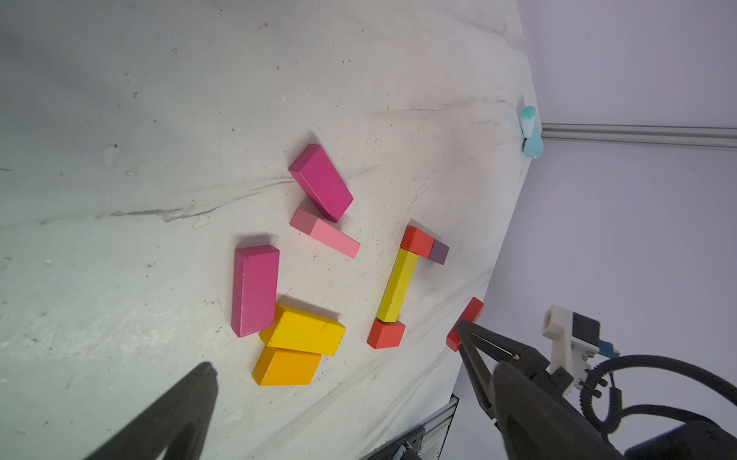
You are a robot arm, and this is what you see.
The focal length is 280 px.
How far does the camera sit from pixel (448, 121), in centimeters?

Somewhere near 37.2cm.

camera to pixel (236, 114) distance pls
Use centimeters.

Its depth is about 17.3cm.

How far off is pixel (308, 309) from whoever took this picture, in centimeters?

Depth: 26.7cm.

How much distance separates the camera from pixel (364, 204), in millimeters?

Close to 288mm.

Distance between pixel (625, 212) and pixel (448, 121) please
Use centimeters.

Estimated: 56.3cm.

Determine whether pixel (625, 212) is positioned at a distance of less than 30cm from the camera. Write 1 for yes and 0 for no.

0

